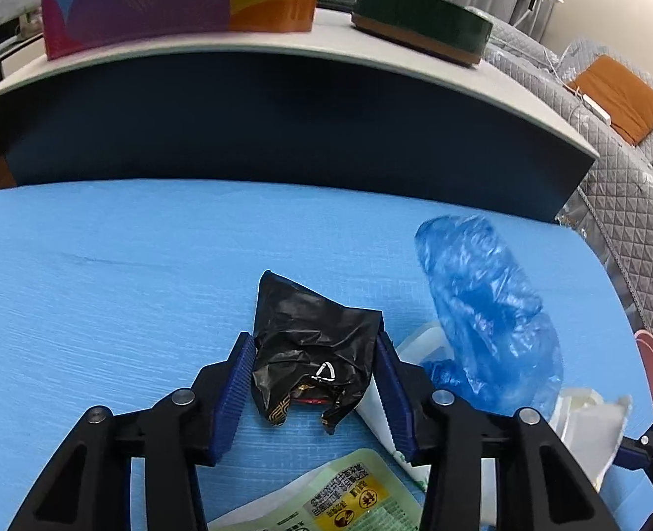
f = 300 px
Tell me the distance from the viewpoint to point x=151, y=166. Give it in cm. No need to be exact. 20 cm.
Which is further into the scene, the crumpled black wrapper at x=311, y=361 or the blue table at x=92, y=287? The blue table.
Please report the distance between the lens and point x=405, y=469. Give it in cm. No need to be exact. 11 cm.
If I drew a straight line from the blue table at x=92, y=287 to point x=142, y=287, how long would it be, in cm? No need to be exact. 3 cm.
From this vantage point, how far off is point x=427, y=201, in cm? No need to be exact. 23 cm.
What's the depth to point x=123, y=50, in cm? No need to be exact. 13 cm.
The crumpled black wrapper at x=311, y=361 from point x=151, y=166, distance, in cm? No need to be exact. 19 cm.
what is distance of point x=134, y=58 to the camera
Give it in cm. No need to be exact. 13 cm.
